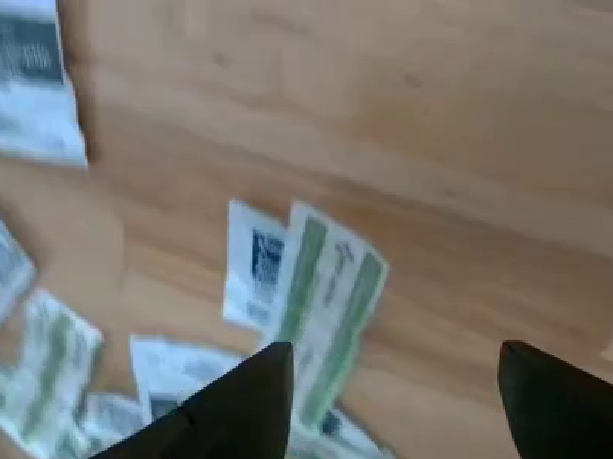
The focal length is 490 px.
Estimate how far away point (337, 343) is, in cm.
18.0
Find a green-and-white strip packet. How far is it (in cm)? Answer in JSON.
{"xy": [333, 276], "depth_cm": 16.8}
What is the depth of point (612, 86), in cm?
12.6
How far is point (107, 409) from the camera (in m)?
0.224
